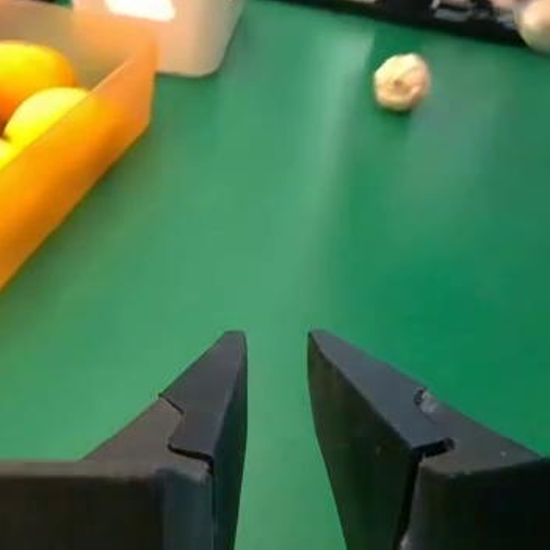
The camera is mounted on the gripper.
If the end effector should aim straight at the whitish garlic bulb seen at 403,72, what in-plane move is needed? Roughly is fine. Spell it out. Right by one hundred thirty-one millimetres / up by sixty-nine millimetres.
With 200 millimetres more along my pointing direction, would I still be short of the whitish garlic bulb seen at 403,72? Yes.
